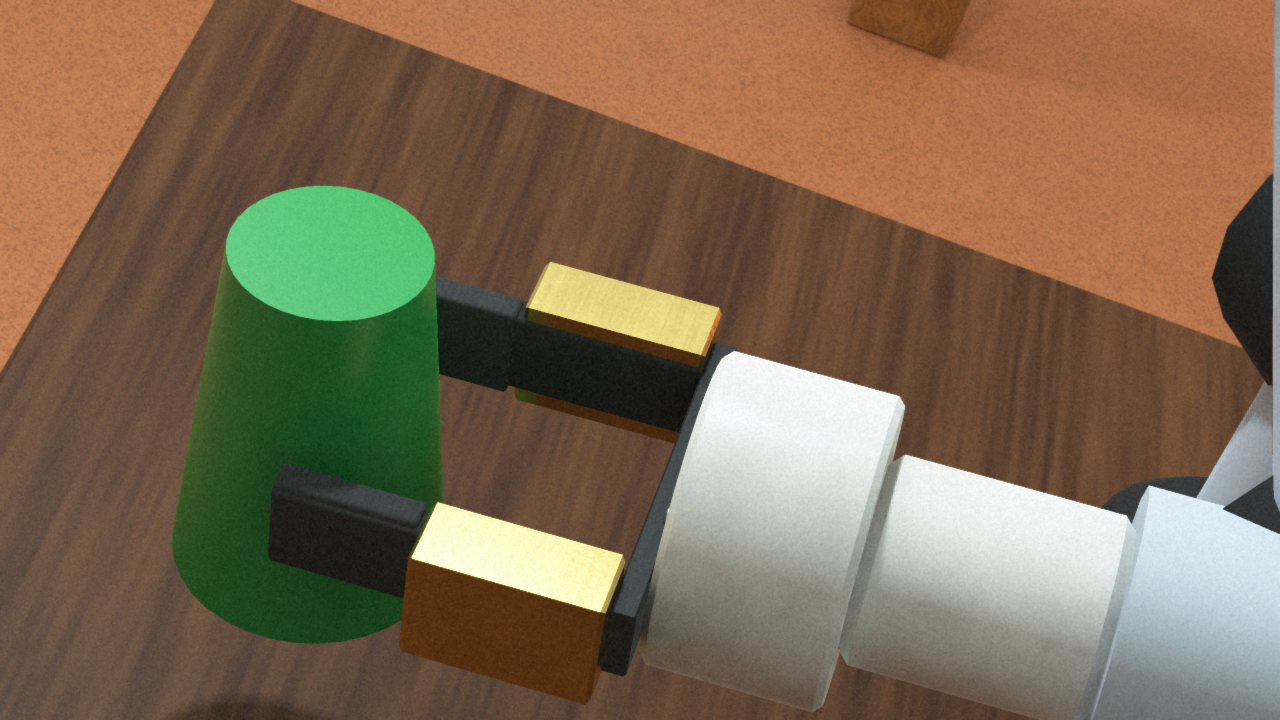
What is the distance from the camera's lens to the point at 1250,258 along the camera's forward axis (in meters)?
0.799

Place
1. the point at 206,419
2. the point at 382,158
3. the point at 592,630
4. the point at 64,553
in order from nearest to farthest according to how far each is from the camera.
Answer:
the point at 592,630 → the point at 206,419 → the point at 64,553 → the point at 382,158

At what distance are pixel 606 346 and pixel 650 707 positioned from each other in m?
0.144

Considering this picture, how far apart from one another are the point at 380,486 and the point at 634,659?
0.539 feet

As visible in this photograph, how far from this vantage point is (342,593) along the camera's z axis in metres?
0.680

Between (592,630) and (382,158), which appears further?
(382,158)

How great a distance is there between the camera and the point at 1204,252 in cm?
222.2

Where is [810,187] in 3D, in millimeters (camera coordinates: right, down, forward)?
(123, -125, 2126)

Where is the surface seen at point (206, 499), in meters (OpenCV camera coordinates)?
(-0.100, 0.032, 0.677)

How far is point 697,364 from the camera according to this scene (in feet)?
2.264

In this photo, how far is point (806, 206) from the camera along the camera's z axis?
1.002m

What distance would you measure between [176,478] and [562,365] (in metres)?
0.157

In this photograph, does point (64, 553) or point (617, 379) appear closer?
point (617, 379)

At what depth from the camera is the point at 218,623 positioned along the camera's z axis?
2.536 feet

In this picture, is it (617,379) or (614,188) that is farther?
(614,188)

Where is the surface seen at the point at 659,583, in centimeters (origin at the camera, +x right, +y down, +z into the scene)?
(0.4, 4.8, 63.8)

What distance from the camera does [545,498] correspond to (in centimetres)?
84.9

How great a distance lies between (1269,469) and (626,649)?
247 mm

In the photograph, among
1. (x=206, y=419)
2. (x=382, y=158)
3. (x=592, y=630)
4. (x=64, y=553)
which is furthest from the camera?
(x=382, y=158)

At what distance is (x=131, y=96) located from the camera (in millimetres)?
1961

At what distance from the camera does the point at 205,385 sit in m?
0.667

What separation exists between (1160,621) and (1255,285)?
195 mm

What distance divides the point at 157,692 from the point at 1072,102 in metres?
1.672
